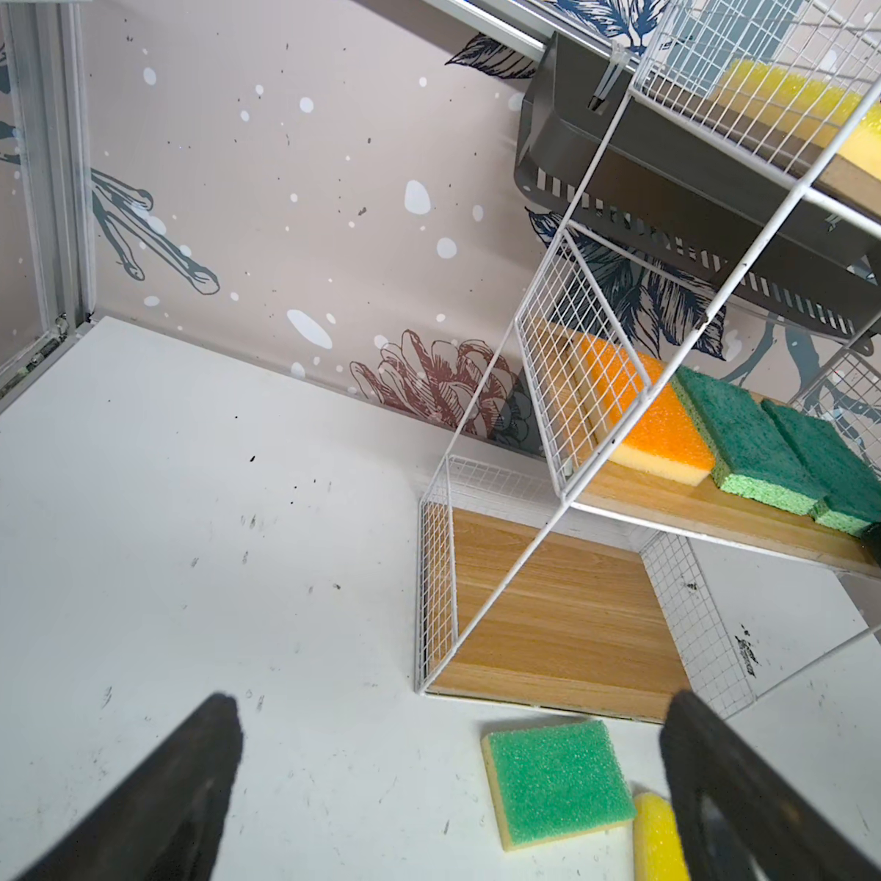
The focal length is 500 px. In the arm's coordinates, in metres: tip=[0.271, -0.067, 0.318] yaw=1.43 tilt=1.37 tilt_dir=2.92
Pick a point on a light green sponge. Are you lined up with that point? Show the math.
Light green sponge: pixel (556, 782)
Where the gripper would land if it went straight down: below the image
Offset right in the image: about 0.214 m
Offset up in the image: about 0.099 m
Image right, in the arm's axes = (cos(yaw), sin(yaw)) = (cos(1.43), sin(1.43)) = (0.140, 0.990)
Image up, in the arm's axes = (-sin(yaw), cos(yaw)) = (-0.990, 0.140)
Move = offset right * image right + offset up * image up = 0.214 * (0.140, 0.990) + 0.099 * (-0.990, 0.140) = (-0.068, 0.226) m
New position = tip + move = (0.271, -0.067) + (-0.068, 0.226) = (0.203, 0.159) m
Distance to move = sqrt((-0.068)^2 + 0.226^2) = 0.236 m
Lined up (within 0.02 m)? 0.236 >= 0.02, so no
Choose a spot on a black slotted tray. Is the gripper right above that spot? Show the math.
Black slotted tray: pixel (699, 206)
Where the gripper would land if it went straight down: below the image
Offset right in the image: about 0.194 m
Offset up in the image: about 0.362 m
Image right, in the arm's axes = (cos(yaw), sin(yaw)) = (cos(1.43), sin(1.43)) = (0.140, 0.990)
Image up, in the arm's axes = (-sin(yaw), cos(yaw)) = (-0.990, 0.140)
Move = offset right * image right + offset up * image up = 0.194 * (0.140, 0.990) + 0.362 * (-0.990, 0.140) = (-0.331, 0.243) m
New position = tip + move = (0.271, -0.067) + (-0.331, 0.243) = (-0.060, 0.176) m
Distance to move = sqrt((-0.331)^2 + 0.243^2) = 0.411 m
Lined up (within 0.02 m)? 0.411 >= 0.02, so no
